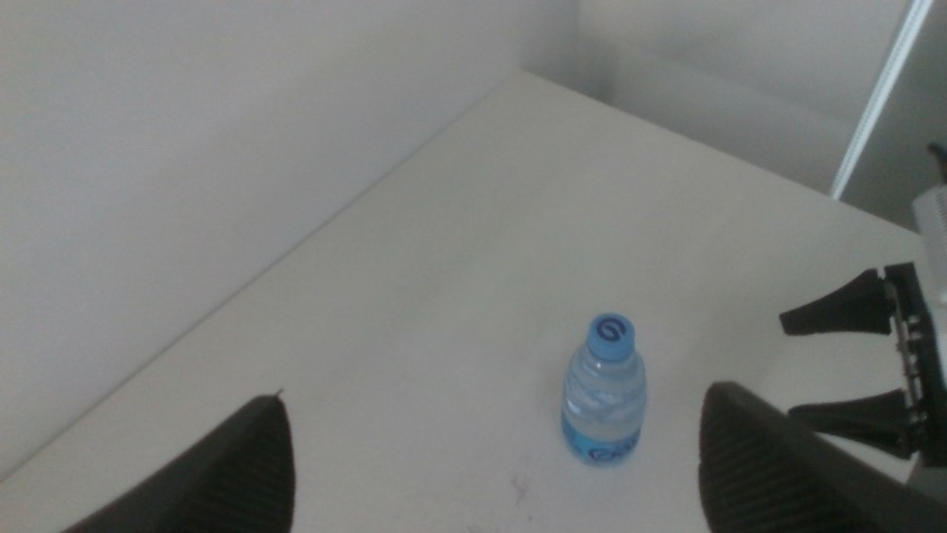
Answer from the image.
From the image, the width of the bottle located at x=607, y=387 is estimated at 6 cm.
